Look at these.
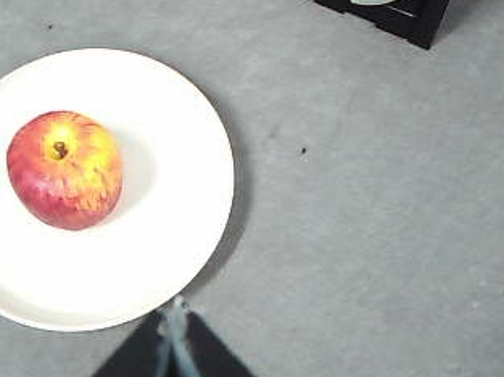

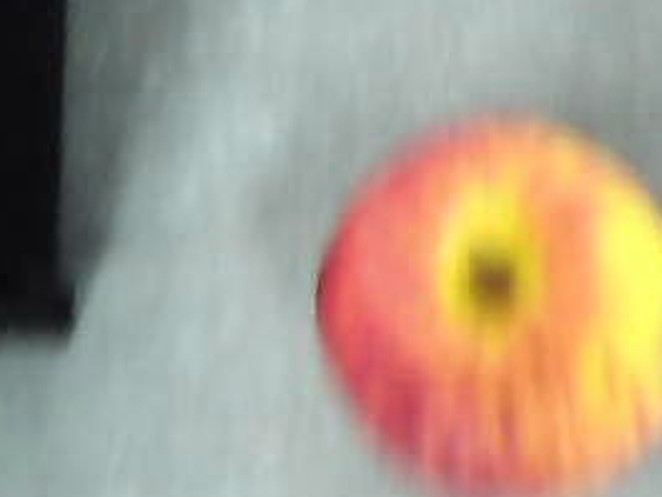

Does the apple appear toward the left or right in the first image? left
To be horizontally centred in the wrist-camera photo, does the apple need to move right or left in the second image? left
